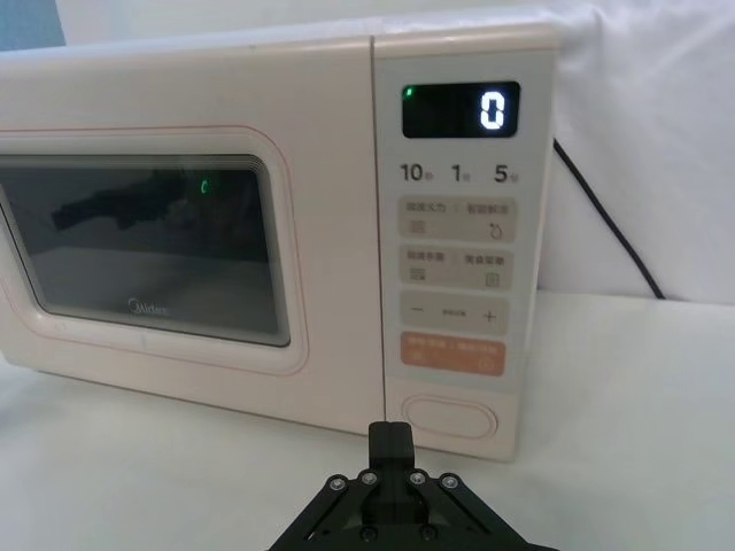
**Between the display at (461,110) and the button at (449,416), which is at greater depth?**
The button.

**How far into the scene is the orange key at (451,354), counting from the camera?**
26.0 cm.

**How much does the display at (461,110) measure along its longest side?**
5.3 cm.

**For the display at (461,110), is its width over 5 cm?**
No.

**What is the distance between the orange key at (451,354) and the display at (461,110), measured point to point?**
13.1 cm.

